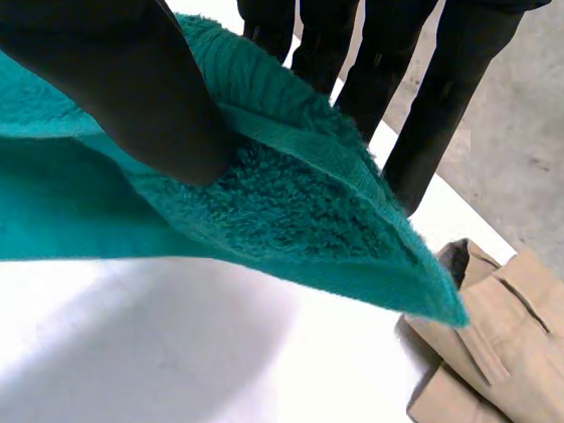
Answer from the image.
I'd like the distance from the camera to pixel (x=334, y=67).
(A) 0.067 m
(B) 0.016 m
(C) 0.033 m
(D) 0.137 m
Answer: D
What distance separates pixel (x=21, y=381) from the camera?
(A) 0.499 m
(B) 0.276 m
(C) 0.084 m
(D) 0.153 m
Answer: D
Which is the far one, pixel (x=529, y=402) or pixel (x=421, y=206)?
(A) pixel (x=529, y=402)
(B) pixel (x=421, y=206)
Answer: B
